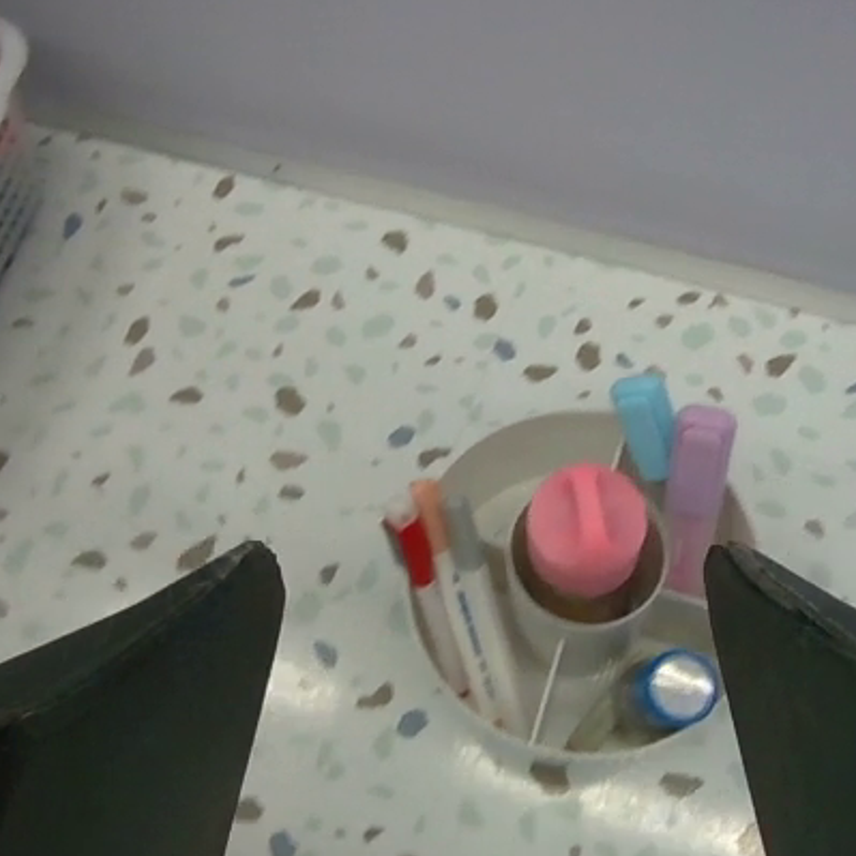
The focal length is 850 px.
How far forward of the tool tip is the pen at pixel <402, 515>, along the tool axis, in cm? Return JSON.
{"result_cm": 11.4}
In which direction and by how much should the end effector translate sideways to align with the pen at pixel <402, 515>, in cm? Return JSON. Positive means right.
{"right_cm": -3.6}
